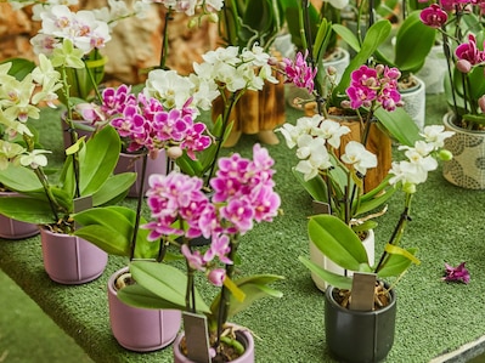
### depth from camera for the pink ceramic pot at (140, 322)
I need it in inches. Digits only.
67.6

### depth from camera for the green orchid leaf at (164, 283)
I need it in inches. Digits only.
65.0

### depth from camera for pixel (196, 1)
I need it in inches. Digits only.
80.1

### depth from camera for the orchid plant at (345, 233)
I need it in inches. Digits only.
68.1

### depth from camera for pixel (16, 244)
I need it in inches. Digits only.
78.6

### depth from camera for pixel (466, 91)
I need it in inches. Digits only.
85.3

